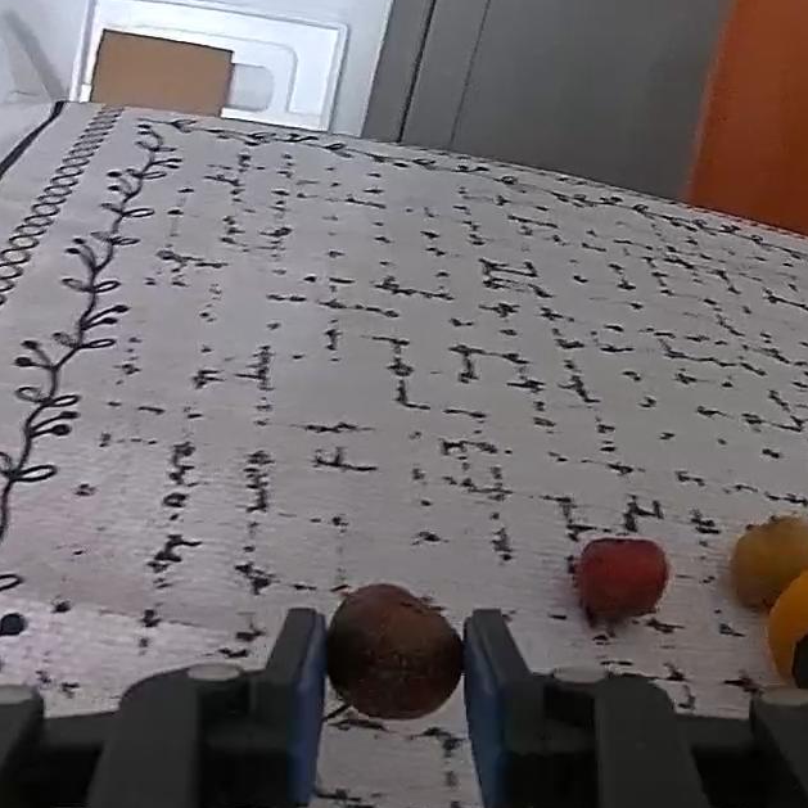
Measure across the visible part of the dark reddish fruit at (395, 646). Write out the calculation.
Actual size ≈ 2.0 cm
Edge pixels: (395, 586), (395, 718)
Size in pixels = 718 - 586 = 132 px
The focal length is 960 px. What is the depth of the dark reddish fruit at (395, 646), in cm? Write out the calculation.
Depth = focal length · actual size / size in pixels = 960 · 2.0 / 132 = 14.5 cm
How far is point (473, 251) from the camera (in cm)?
41.5
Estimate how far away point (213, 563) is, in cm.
22.6
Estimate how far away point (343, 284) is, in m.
0.36
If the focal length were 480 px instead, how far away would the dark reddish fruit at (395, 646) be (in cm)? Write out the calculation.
Depth = focal length · actual size / size in pixels = 480 · 2.0 / 132 = 7.3 cm
